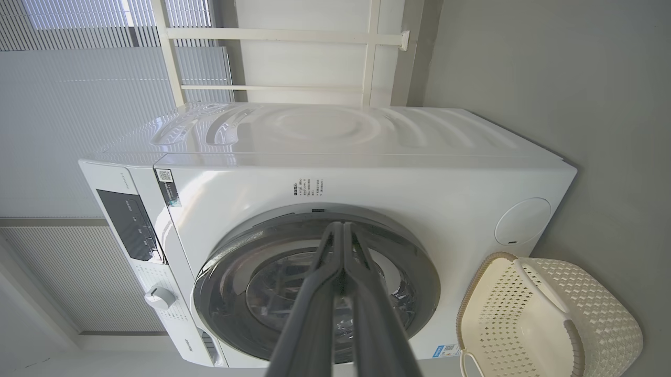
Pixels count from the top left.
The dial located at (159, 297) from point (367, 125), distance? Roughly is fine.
551 mm
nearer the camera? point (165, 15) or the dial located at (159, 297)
the dial located at (159, 297)
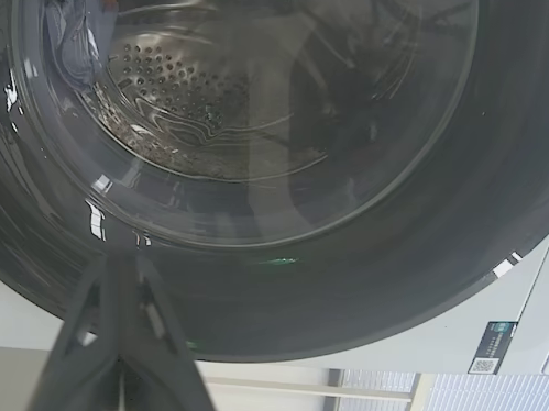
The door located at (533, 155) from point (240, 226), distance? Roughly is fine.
189 mm
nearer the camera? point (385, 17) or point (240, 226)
point (385, 17)
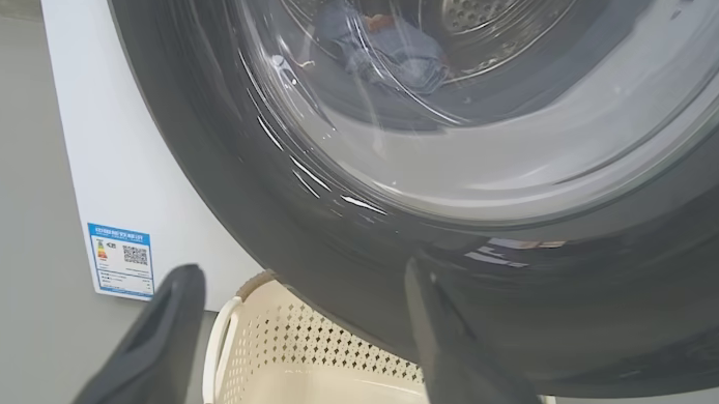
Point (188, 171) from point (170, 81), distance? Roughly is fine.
71 mm
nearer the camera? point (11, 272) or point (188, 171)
point (188, 171)
